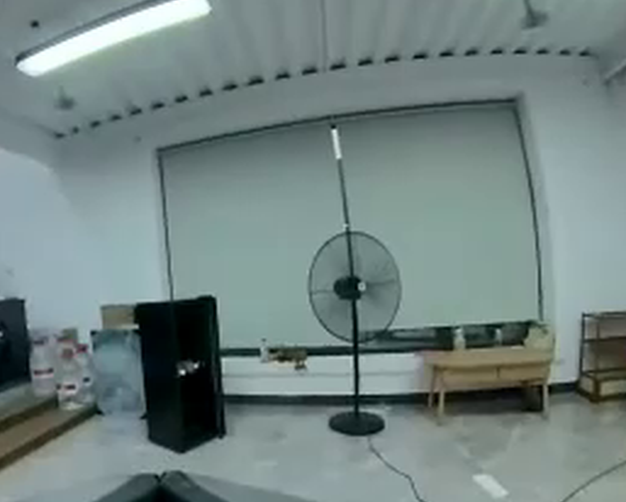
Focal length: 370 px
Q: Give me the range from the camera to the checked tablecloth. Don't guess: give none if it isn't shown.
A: none
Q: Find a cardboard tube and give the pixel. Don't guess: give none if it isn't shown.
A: none
